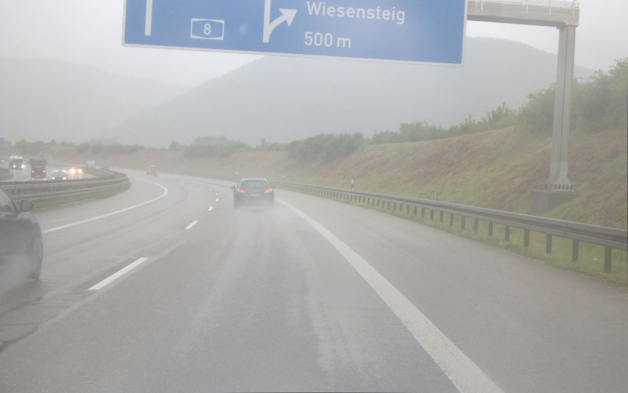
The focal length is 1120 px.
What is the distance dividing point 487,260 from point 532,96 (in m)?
5.42

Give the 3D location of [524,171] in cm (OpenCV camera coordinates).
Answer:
(687, -69, 3618)

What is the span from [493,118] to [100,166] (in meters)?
12.7

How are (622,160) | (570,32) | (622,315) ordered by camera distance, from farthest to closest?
(622,160) → (570,32) → (622,315)

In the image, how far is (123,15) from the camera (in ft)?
117

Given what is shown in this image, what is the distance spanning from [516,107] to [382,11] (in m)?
5.31

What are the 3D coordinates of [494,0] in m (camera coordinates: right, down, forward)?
(5.85, -6.12, 35.93)

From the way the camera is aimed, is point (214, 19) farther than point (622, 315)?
Yes

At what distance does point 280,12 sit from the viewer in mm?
35908

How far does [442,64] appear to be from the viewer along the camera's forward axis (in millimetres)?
36214

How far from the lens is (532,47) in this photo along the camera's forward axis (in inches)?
1415

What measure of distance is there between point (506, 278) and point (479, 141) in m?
4.49

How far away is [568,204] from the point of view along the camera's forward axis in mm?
35918

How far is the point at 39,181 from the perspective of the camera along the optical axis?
35.5m

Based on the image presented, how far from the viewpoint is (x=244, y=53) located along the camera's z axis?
118ft

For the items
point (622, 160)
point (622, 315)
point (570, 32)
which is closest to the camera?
point (622, 315)

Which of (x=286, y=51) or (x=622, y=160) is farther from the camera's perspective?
(x=622, y=160)

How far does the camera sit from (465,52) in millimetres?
36189

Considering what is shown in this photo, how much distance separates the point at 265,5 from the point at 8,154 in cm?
939

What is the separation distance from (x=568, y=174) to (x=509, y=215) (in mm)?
2272

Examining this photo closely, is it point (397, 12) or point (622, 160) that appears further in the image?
point (622, 160)

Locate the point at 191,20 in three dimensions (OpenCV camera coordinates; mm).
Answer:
(-3861, -5451, 35819)

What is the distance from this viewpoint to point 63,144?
117 feet
